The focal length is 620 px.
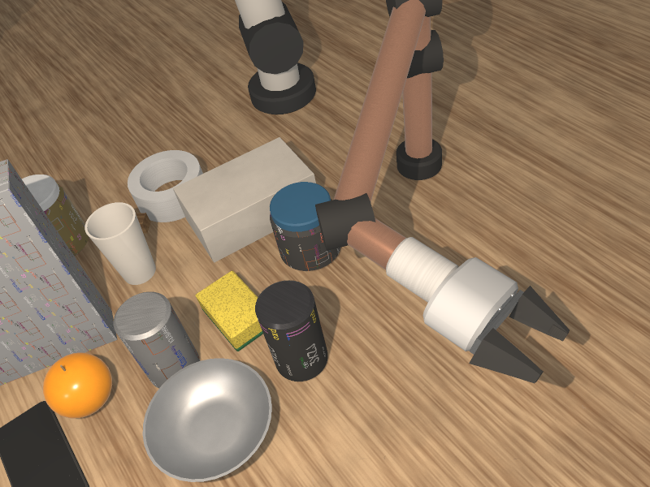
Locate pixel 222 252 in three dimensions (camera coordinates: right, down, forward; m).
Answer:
(-0.147, 0.012, 0.887)

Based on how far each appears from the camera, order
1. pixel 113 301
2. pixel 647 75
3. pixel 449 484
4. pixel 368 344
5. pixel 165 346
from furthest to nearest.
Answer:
pixel 647 75 → pixel 113 301 → pixel 368 344 → pixel 165 346 → pixel 449 484

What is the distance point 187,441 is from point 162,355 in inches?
4.10

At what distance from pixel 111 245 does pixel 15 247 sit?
15.1 centimetres

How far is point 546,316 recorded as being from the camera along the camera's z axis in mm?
624

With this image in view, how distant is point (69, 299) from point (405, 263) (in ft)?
1.341

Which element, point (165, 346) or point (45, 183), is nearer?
point (165, 346)

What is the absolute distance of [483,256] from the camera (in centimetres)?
83.5

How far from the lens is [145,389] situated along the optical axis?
0.770 metres

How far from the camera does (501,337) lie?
1.858 feet

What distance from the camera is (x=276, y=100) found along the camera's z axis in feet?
3.537

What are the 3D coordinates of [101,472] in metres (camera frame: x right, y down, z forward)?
(-0.254, 0.261, 0.705)

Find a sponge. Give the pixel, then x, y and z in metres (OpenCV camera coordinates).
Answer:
(231, 309), at (-0.119, 0.084, 0.789)

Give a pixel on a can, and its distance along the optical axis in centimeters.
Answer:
(292, 329), 66.1 centimeters

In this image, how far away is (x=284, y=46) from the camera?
101.6cm

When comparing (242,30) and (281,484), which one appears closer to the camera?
(281,484)

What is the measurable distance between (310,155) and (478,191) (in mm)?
280

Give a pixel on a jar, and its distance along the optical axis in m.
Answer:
(300, 226), 0.789 m

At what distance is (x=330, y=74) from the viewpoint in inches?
45.89

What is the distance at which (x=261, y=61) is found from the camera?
40.29 inches
